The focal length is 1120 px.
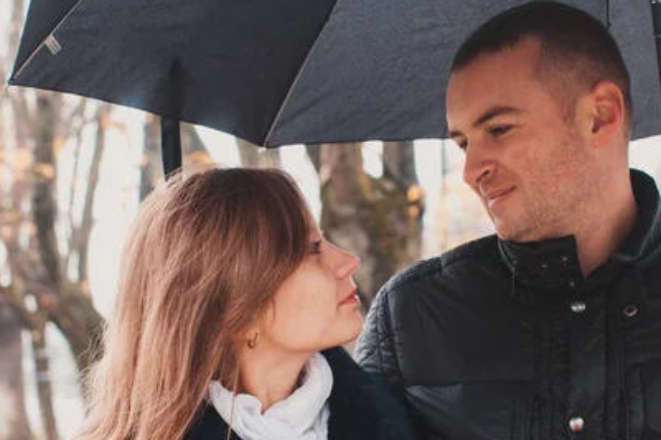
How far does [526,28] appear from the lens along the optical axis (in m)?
2.96

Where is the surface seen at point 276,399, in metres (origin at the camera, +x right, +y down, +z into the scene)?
(-0.14, 0.46, 2.85)

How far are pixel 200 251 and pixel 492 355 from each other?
784mm

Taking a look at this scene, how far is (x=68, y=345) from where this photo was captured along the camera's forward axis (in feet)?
33.8

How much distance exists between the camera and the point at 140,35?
2.85 meters

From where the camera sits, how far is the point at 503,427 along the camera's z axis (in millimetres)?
2711

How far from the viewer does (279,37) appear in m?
3.16

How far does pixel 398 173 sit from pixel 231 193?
101 inches

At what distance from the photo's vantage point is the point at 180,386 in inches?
103

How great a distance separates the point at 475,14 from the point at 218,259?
116cm

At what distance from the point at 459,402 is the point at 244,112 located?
1079 millimetres

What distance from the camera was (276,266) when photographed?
9.00ft

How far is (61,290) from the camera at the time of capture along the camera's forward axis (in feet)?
31.9

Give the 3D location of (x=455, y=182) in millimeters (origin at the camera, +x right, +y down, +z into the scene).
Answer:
(1178, -356, 10509)

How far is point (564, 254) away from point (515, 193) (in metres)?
0.21

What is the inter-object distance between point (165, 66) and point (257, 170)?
0.39 metres

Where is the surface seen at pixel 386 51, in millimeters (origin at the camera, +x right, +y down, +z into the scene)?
(170, -508, 3392)

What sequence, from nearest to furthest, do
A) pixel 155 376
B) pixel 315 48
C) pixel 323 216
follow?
pixel 155 376 → pixel 315 48 → pixel 323 216

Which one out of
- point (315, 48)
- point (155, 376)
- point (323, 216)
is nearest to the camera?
point (155, 376)

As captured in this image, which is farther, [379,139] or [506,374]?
[379,139]

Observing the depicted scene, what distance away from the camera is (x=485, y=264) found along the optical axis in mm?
3012

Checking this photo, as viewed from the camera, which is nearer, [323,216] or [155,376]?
[155,376]
